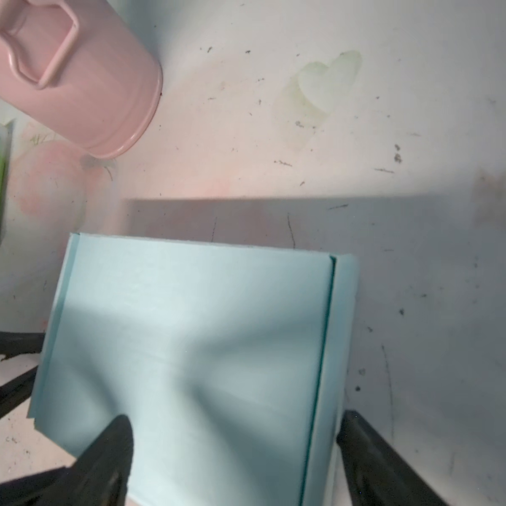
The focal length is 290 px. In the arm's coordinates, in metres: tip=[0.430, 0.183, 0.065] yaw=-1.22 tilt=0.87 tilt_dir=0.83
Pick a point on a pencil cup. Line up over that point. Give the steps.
Pencil cup: at (83, 87)
Where the gripper would land: (240, 422)
Error right in the picture: about -0.100 m
Error up in the picture: about 0.173 m
Picture right, in the arm's axes = (cos(yaw), sin(yaw)) = (cos(-1.22), sin(-1.22)) = (0.344, -0.939)
Picture up, in the arm's axes = (-sin(yaw), cos(yaw)) = (0.939, 0.344)
Move = error right * picture right + error up * picture up = -0.100 * (0.344, -0.939) + 0.173 * (0.939, 0.344) = (0.128, 0.153) m
Target = tip + move = (0.430, 0.183) + (0.128, 0.153) = (0.558, 0.336) m
Length of the move = sqrt(0.128^2 + 0.153^2) = 0.199 m
Lined up before the move (within 0.02 m)? 0.199 >= 0.02, so no
